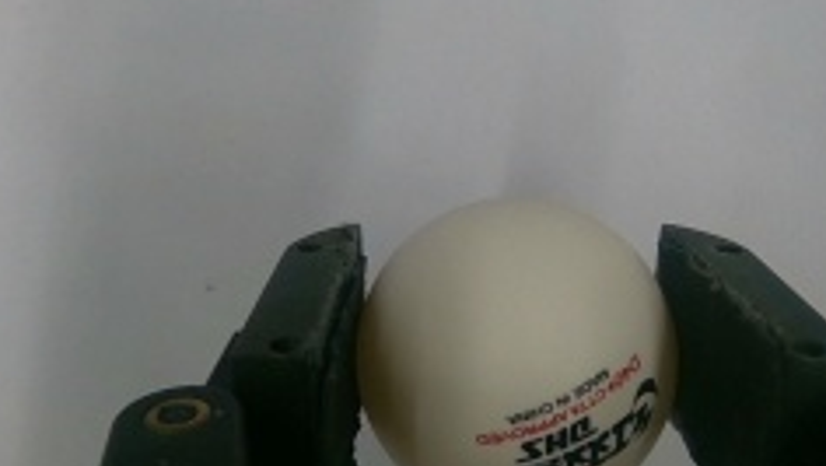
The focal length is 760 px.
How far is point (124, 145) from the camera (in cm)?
16.8
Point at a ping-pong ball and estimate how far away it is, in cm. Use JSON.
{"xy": [512, 355], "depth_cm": 7.3}
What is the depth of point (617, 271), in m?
0.08
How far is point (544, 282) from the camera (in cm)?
7.8
